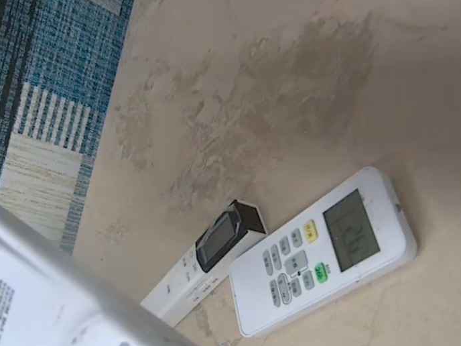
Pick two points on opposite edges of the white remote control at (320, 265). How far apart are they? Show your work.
Actual size ≈ 5.5 cm
Endpoints: (295, 218), (337, 297)
Size in the image = sqrt((337 - 295)^2 + (297 - 218)^2) = 89 px
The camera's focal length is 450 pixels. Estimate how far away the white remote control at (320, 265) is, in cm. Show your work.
Depth = focal length * actual size / size in the image = 450 * 5.5 / 89 = 27.8 cm
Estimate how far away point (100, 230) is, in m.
0.575
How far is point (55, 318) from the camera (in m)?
0.136
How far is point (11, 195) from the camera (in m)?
0.669
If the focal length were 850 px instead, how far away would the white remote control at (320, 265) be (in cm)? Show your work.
Depth = focal length * actual size / size in the image = 850 * 5.5 / 89 = 52.5 cm
